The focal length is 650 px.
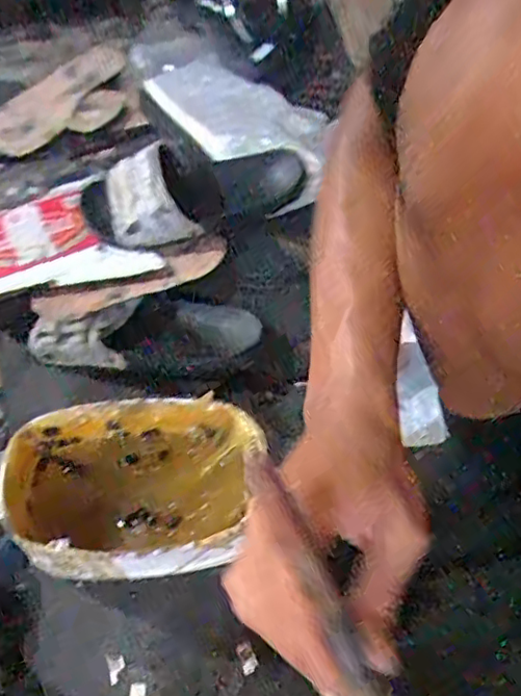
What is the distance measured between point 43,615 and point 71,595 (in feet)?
0.084

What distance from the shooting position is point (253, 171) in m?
0.753

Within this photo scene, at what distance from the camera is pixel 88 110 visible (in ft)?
2.850

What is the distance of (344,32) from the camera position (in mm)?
1023

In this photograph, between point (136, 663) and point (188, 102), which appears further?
point (188, 102)

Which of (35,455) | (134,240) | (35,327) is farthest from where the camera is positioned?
(134,240)

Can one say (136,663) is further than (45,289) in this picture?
No

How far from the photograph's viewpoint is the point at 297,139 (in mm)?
813

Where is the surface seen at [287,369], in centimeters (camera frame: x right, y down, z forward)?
(2.6, 2.2, 62.5)

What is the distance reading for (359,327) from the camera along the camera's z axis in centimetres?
35.3

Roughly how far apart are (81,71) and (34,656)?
2.550 ft

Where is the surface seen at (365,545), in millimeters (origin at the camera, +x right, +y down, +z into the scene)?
(48, 90, 288)

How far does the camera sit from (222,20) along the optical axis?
3.056 feet

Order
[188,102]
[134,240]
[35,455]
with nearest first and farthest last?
[35,455] < [134,240] < [188,102]

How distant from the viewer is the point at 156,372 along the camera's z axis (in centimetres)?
62.1

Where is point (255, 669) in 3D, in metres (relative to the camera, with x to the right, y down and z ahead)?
(-0.003, 0.246, 0.471)

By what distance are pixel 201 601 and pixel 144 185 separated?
44.0 cm

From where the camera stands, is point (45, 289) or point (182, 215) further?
point (182, 215)

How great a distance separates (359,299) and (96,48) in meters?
0.777

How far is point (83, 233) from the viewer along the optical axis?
0.738 m

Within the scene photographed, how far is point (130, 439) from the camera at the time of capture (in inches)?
20.96

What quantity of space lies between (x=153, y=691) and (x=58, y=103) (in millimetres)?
728
